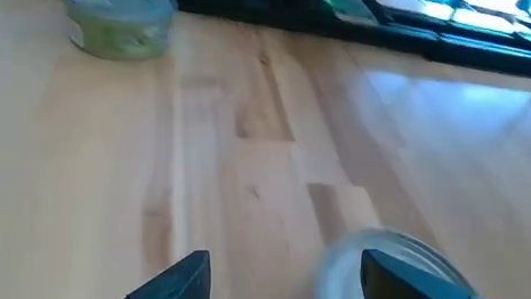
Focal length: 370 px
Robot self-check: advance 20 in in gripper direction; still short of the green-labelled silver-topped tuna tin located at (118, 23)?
no
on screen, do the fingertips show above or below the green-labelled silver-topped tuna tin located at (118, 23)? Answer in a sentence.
In the picture, the fingertips are below the green-labelled silver-topped tuna tin located at (118, 23).
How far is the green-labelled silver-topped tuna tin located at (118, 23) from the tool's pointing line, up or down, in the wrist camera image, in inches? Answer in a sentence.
It's 3 in up.
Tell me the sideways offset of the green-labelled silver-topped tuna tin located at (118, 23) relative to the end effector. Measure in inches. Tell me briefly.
Close to 5 in left.
